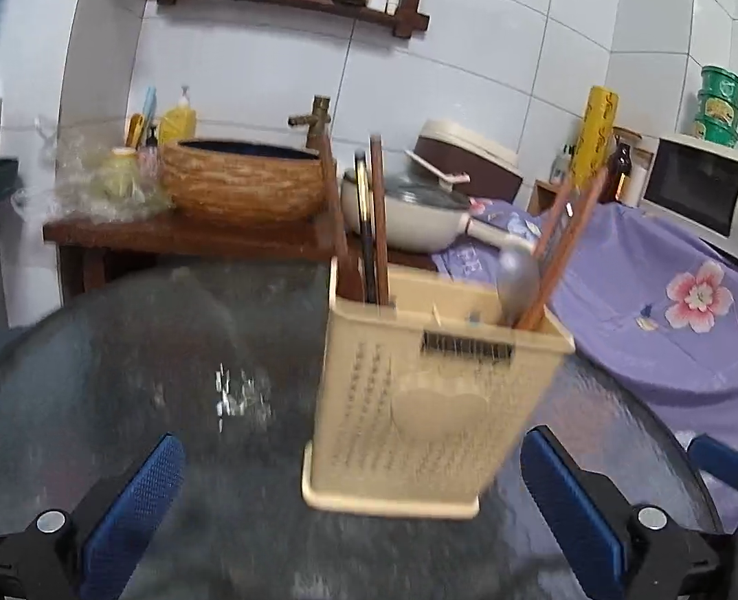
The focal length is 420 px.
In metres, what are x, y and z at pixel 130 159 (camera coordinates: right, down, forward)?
(-0.511, -0.309, 0.772)

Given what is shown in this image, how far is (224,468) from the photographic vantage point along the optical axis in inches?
11.11

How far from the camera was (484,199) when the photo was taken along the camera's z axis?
1.013 meters

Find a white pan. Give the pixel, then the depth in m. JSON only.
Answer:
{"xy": [423, 212], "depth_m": 0.795}

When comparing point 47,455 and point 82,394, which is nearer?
point 47,455

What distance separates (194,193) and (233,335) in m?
0.414

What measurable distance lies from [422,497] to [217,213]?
0.662 m

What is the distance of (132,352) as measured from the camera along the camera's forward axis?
1.237 feet

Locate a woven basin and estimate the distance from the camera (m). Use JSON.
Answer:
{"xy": [240, 183], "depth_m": 0.722}

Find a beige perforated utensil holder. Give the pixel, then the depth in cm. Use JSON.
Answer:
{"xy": [423, 398], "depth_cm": 23.0}

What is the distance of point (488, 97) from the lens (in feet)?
3.809

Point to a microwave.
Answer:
(719,188)

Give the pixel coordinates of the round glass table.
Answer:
[114,385]

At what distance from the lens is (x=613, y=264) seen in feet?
2.912

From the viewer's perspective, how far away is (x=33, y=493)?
0.649 ft

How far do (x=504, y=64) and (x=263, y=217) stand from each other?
913 millimetres

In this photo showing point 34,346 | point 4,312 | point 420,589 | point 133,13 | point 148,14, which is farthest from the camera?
point 148,14

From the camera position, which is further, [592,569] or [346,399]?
[346,399]

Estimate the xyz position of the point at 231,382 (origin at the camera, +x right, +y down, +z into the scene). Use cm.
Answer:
(-12.8, 7.7, 37.6)

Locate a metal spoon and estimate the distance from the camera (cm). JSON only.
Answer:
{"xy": [519, 275], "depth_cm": 25.0}

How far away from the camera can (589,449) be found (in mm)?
385

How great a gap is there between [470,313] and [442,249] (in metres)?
0.611

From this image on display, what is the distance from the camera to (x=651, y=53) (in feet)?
3.148
